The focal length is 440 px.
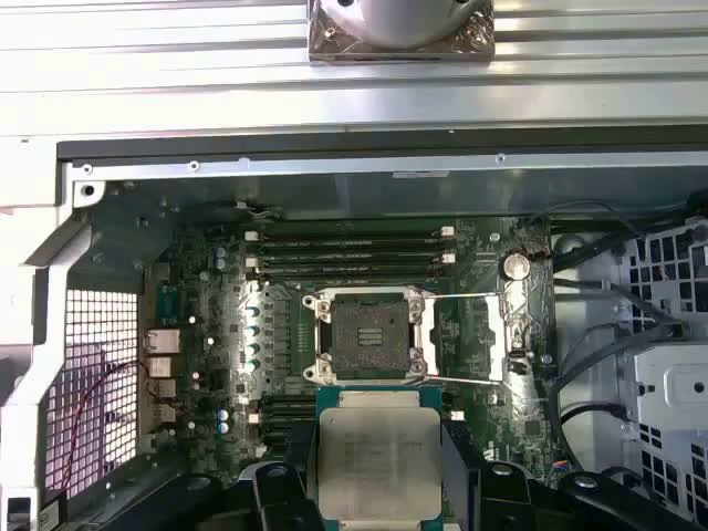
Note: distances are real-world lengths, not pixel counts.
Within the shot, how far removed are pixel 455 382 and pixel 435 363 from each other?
2.2 centimetres

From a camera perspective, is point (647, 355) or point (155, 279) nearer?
point (647, 355)

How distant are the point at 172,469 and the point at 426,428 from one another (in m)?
0.236

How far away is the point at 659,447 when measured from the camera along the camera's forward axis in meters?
0.311

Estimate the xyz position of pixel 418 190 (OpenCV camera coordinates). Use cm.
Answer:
(4.2, -5.0, 27.4)

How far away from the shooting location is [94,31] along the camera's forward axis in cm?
38.5

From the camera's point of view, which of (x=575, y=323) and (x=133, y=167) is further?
(x=575, y=323)

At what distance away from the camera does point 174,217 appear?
0.993 ft

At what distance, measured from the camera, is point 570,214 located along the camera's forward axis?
34.0 centimetres

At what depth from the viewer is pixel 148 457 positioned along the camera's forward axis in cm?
31.0

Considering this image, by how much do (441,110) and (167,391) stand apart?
12.44 inches

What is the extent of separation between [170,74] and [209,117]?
0.053 meters

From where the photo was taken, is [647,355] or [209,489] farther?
[647,355]

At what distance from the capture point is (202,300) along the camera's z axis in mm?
343

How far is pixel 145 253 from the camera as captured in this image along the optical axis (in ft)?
0.918

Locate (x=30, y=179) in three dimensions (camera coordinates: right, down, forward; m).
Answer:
(-0.147, -0.042, 0.199)

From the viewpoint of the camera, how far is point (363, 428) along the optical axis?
0.506 ft

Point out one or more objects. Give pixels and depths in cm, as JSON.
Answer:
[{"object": "green circuit board", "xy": [199, 333], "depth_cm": 34.0}, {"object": "cpu cover", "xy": [470, 337], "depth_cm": 33.6}]
